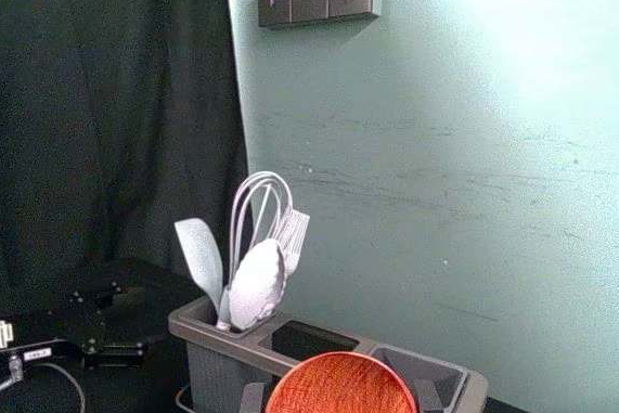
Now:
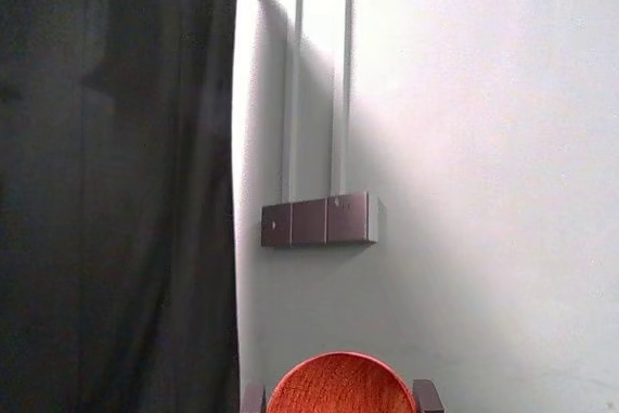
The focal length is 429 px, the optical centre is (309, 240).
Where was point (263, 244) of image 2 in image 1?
[262, 24]
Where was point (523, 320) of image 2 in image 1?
[515, 89]
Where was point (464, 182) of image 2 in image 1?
out of view
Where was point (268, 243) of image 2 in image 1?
[266, 22]
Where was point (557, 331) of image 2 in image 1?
[545, 98]
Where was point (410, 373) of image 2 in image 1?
[405, 146]
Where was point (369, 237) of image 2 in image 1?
[373, 11]
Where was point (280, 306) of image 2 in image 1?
[281, 90]
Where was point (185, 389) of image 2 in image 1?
[198, 171]
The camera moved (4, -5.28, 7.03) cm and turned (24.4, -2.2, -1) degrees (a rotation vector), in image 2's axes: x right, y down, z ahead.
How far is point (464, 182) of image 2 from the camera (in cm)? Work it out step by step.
In image 1: out of view, so can't triangulate
Depth ≈ 68.4 cm
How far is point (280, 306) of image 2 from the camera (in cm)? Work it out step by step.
In image 1: (281, 90)
Lens distortion: small
Without the rotation = (281, 90) rotated by (-24.4, 2.2, 1) degrees = (300, 278)
Parallax in y = 278 − 306 = -28 px
Pixels from centre = 278 − 240 = 38 px
Depth = (focal length × move down − pixels from centre × move ahead) ÷ parallax = (429 × (-5.28) − 38 × 7.03) ÷ (-28) = (-2265.12 − 267.14) ÷ (-28) = -2532.26 ÷ (-28) = 90.4 cm
